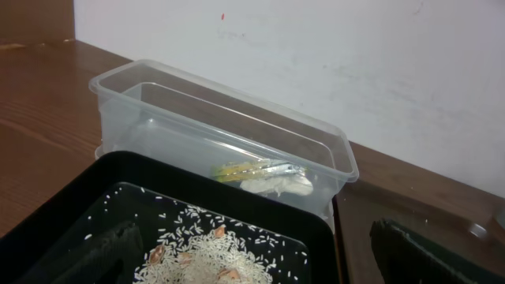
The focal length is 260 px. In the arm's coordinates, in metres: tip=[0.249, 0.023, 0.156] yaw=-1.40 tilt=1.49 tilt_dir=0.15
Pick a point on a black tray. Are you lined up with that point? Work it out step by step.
Black tray: pixel (51, 231)
Going straight down, the gripper lands: below the image
Offset right in the image ~ -0.131 m
Offset up in the image ~ 0.079 m
Image right, in the arm's axes = (cos(yaw), sin(yaw)) = (cos(-1.40), sin(-1.40)) = (0.170, -0.985)
Image up, in the arm's axes = (-sin(yaw), cos(yaw)) = (0.985, 0.170)
Move = offset right * image right + offset up * image up = -0.131 * (0.170, -0.985) + 0.079 * (0.985, 0.170) = (0.056, 0.142) m
Goal = tip + move = (0.249, 0.023) + (0.056, 0.142) = (0.305, 0.165) m
Distance to move = sqrt(0.056**2 + 0.142**2) = 0.153 m
Lined up (within 0.02 m)? 0.153 >= 0.02, so no
